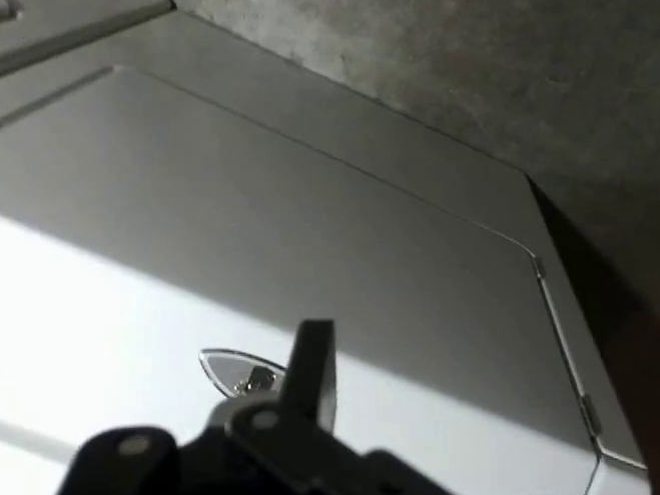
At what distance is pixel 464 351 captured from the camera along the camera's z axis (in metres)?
0.64

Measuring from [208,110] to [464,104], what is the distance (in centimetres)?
55.9

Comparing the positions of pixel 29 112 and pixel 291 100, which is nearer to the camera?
pixel 29 112

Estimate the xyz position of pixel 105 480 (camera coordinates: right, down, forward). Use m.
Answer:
(-0.030, 0.032, 0.103)

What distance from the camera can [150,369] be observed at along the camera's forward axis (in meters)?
0.55

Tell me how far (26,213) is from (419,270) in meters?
0.37

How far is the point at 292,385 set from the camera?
0.431ft

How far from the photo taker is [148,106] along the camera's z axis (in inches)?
33.14

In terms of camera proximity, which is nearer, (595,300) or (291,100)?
(291,100)

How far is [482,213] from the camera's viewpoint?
40.00 inches

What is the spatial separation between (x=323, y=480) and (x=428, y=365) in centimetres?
51.1

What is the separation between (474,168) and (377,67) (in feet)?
0.85

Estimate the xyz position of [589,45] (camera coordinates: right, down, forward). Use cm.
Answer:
(44.8, -34.9, 123.8)

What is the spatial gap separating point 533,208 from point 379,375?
675 mm

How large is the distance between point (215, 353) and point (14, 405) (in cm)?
14.2

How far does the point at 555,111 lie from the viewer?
4.230 ft

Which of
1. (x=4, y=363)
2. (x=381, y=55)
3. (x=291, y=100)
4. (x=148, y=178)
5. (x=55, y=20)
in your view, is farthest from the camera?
(x=381, y=55)

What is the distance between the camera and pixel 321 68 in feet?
4.30

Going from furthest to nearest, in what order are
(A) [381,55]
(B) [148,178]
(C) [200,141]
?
(A) [381,55], (C) [200,141], (B) [148,178]

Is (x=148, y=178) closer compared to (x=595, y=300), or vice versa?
(x=148, y=178)

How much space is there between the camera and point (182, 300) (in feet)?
1.80

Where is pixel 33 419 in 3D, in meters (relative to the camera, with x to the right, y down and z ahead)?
(-0.208, 0.122, 0.541)

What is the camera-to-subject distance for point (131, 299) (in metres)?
0.55
